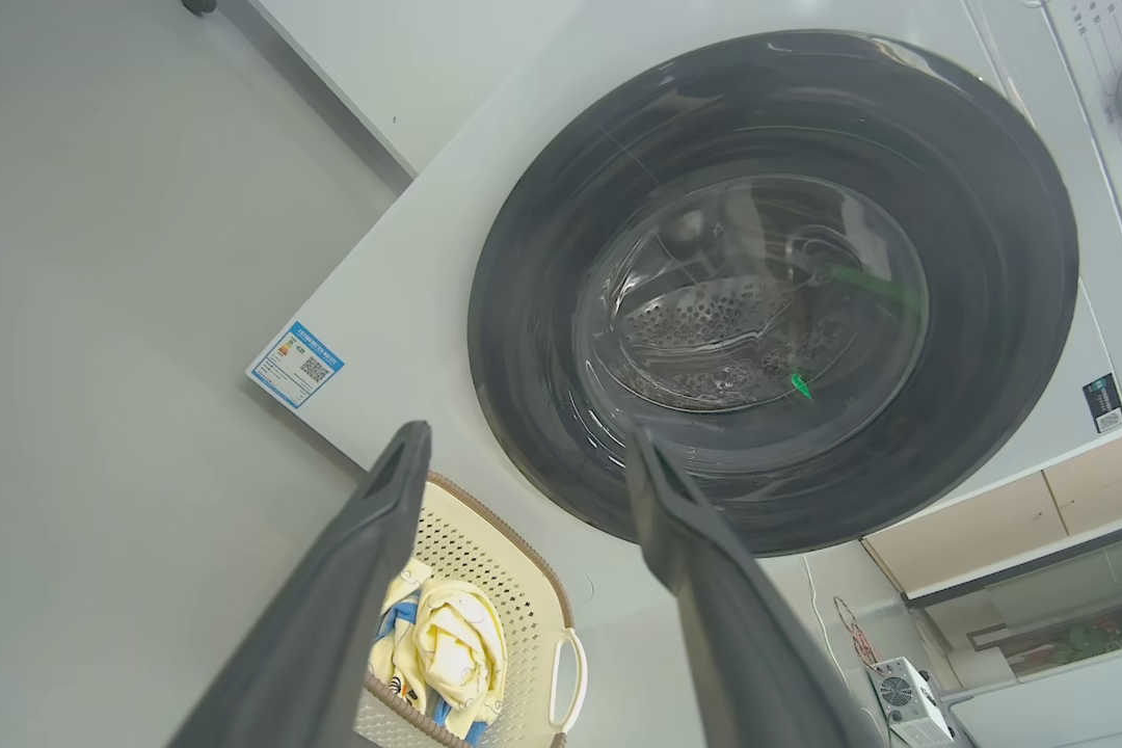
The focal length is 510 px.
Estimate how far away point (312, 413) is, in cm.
57.4
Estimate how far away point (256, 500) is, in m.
0.521
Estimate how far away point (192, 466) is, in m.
0.493
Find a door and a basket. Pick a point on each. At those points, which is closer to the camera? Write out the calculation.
Door: at (1004, 249), depth ≈ 36.5 cm
Basket: at (536, 582), depth ≈ 59.4 cm
Comparison: 36.5 < 59.4
Answer: door
